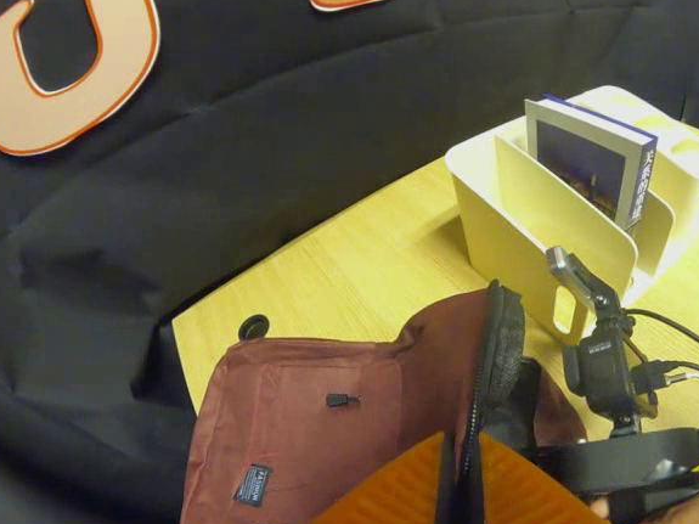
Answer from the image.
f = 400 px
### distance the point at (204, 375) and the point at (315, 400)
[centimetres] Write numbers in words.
Twenty-nine centimetres

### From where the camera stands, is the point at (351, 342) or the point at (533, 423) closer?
The point at (533, 423)

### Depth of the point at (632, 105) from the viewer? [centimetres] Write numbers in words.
Forty-four centimetres

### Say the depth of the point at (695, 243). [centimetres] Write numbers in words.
Forty-one centimetres

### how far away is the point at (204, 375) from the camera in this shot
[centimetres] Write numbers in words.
Fifty-seven centimetres

